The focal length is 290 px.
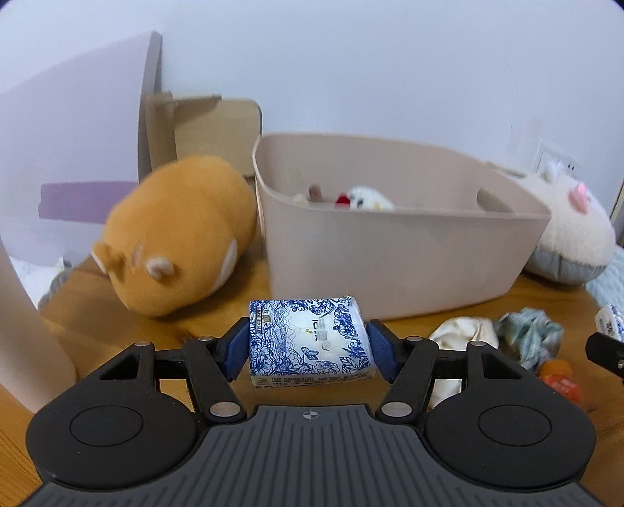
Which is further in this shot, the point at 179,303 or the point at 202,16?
the point at 202,16

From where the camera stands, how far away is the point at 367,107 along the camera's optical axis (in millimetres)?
458

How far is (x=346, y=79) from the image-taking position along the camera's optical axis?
43.2 centimetres

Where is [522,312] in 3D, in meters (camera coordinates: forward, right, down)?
(0.239, 0.219, 0.060)

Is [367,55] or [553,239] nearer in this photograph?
[553,239]

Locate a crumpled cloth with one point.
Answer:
[463,339]

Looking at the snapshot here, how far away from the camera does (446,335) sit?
0.19 m

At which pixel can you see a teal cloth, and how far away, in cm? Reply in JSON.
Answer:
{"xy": [530, 335], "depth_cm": 18.8}

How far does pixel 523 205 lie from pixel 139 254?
1.251ft

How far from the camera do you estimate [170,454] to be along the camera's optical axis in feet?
0.14

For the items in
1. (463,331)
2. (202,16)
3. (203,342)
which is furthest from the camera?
(202,16)

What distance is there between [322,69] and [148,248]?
1.377 ft

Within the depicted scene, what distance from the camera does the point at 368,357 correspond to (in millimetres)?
119

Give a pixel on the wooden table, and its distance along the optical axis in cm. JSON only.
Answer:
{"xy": [98, 308], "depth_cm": 22.1}

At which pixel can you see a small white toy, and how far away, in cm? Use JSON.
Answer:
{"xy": [370, 199], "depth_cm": 28.0}

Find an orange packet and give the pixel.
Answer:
(561, 380)

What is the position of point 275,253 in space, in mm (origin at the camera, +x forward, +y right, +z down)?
(202, -25, -1)

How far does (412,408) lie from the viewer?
6.1cm

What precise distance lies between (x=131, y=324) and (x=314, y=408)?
22.2 cm

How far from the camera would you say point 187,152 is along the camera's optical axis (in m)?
0.48

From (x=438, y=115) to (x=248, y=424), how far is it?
54.9 centimetres

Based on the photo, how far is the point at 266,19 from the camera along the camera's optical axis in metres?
0.37

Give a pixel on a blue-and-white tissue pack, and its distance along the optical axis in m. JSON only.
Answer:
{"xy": [310, 341], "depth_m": 0.123}
